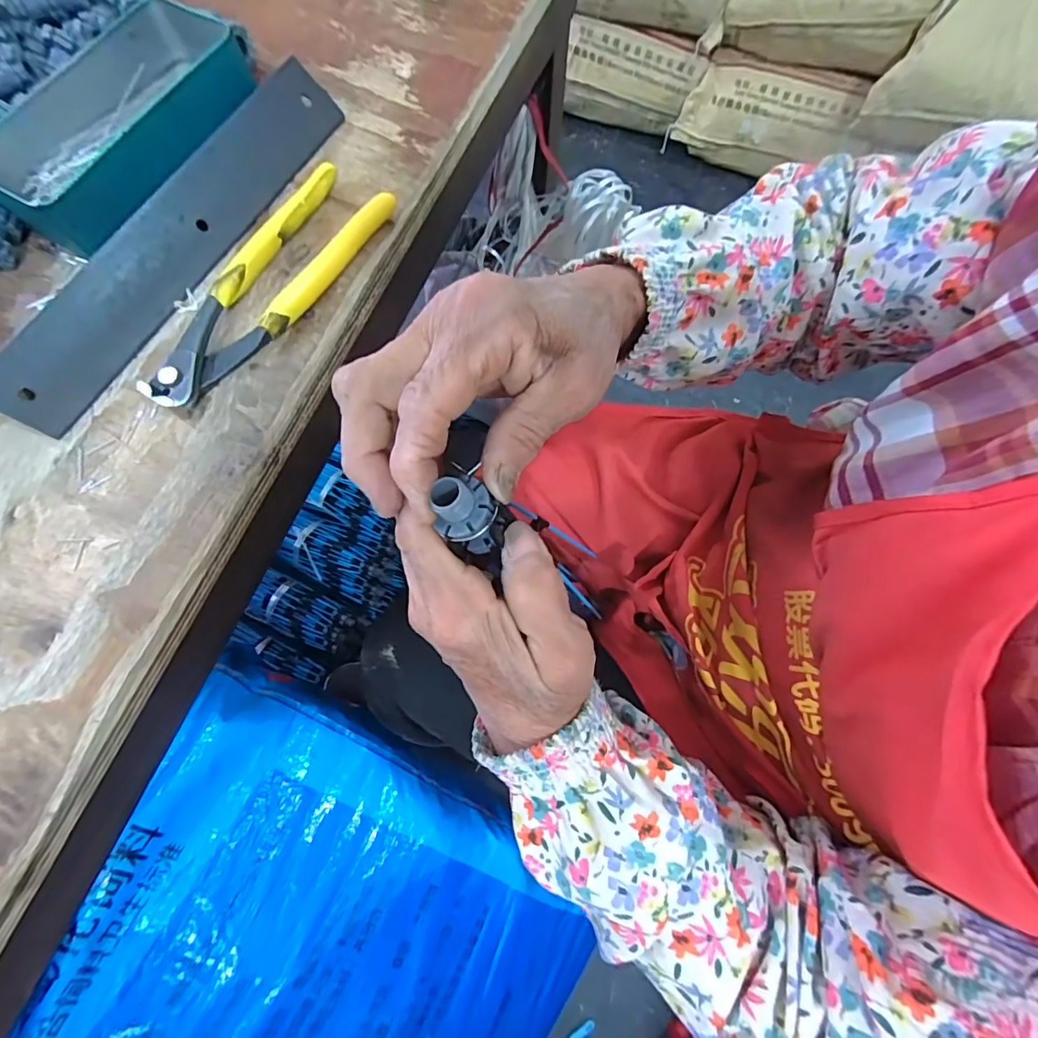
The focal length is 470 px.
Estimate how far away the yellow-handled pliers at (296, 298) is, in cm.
25.5
